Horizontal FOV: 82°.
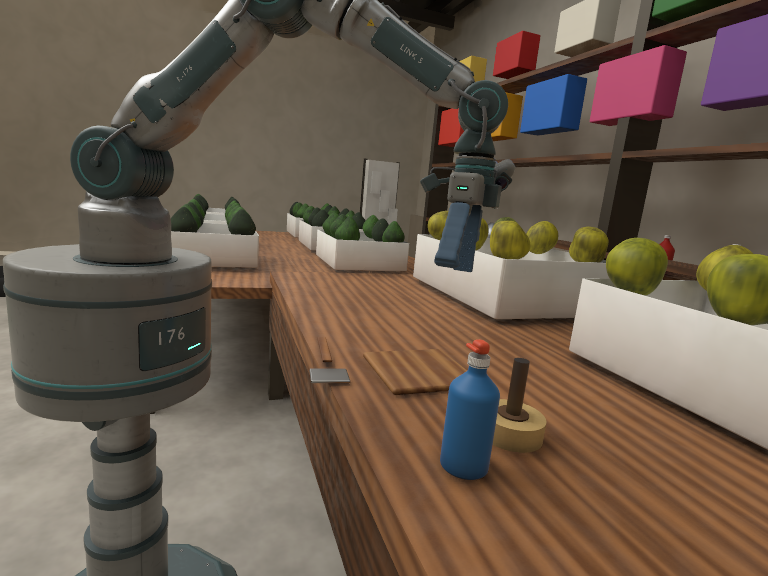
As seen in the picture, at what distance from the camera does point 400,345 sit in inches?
56.72

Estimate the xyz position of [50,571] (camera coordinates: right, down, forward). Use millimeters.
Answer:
(-1025, 871, 1348)

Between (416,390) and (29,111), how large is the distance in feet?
22.90

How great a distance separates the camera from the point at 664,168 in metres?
3.29

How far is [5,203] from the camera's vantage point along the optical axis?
578.3 cm

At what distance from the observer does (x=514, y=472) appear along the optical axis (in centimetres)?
81.5

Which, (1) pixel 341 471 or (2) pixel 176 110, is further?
(1) pixel 341 471

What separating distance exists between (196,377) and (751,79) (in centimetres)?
254.9

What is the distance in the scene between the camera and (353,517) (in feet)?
2.94

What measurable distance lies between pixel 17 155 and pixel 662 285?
730.5 centimetres

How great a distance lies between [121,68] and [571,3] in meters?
5.57

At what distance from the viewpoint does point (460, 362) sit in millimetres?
1339

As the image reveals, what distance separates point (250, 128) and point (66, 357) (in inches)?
257.22

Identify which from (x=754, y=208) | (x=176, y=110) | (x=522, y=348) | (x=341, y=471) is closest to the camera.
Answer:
(x=176, y=110)

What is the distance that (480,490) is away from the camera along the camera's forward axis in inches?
29.73

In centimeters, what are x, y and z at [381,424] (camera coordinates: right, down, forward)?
(-0.5, 29.3, 94.0)

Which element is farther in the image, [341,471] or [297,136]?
[297,136]

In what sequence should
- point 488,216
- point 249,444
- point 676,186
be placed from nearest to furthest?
point 249,444, point 676,186, point 488,216

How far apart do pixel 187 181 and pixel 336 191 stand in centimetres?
224.4

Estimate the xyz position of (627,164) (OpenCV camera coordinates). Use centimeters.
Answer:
(146.2, -74.2, 263.5)

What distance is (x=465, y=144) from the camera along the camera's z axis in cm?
68.1

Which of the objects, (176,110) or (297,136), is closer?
(176,110)

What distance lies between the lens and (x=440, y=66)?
26.27 inches
